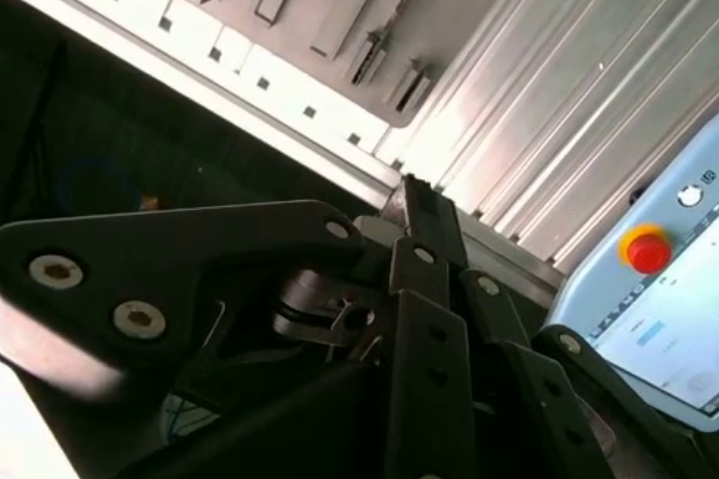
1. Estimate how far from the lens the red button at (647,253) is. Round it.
About 17 in.
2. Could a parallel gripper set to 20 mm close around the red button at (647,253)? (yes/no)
No
